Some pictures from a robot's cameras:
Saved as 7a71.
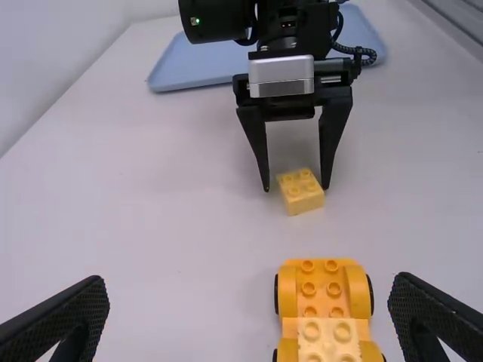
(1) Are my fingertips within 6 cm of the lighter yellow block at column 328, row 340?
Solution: Nope
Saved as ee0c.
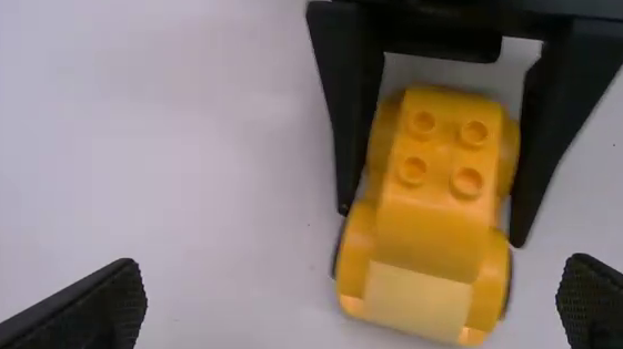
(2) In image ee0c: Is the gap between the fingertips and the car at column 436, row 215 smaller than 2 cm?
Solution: Nope
